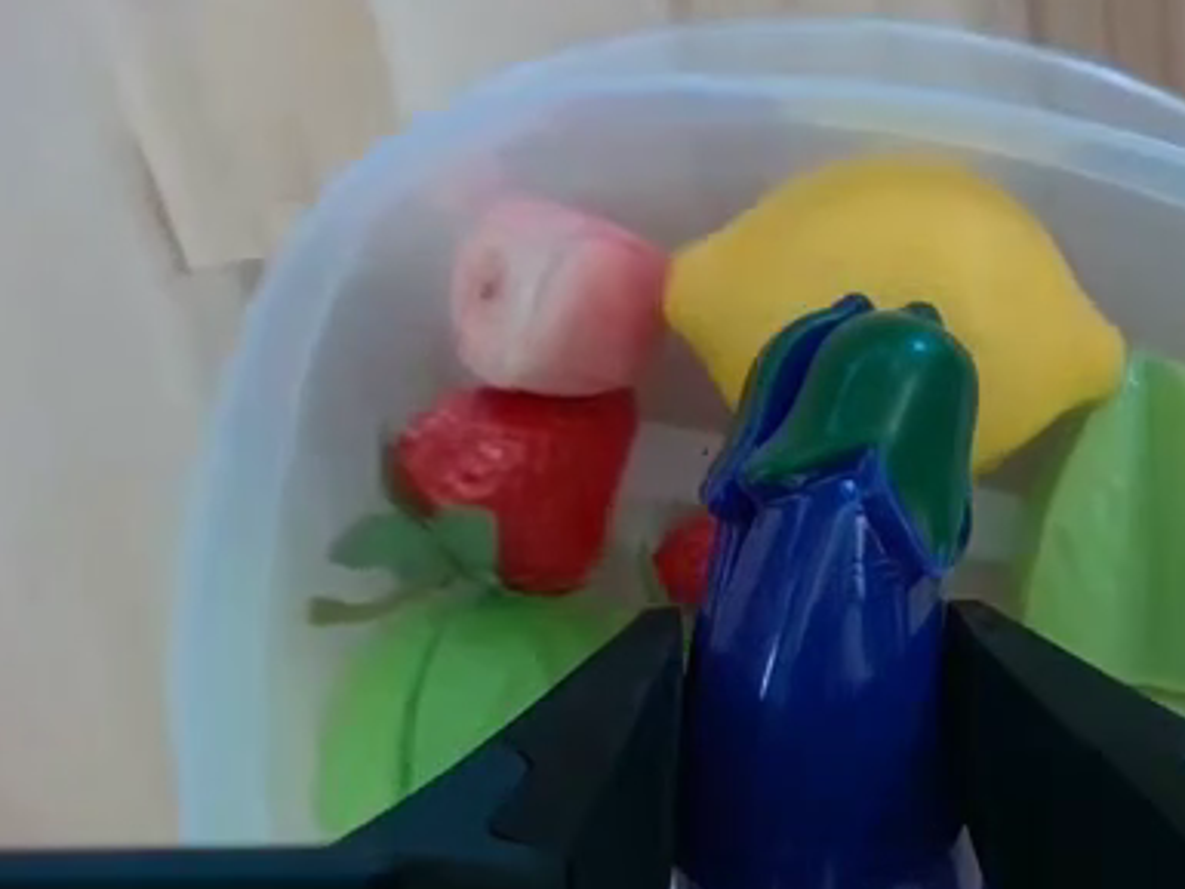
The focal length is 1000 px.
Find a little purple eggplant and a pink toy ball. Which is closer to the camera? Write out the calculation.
Little purple eggplant: pixel (826, 881), depth ≈ 9.3 cm
Pink toy ball: pixel (561, 278), depth ≈ 12.7 cm
Depths: 9.3 < 12.7
Answer: little purple eggplant
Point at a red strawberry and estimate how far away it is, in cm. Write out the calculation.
Location: (512, 453)
Opposite edges: (398, 488), (613, 492)
Size in the image = √((613 − 398)² + (492 − 488)²) = 215 px
Physical size ≈ 2.9 cm
Depth = focal length × physical size / size in the image = 1000 × 2.9 / 215 = 13.5 cm
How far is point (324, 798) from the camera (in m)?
0.138
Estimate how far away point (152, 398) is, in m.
0.160
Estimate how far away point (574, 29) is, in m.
0.148
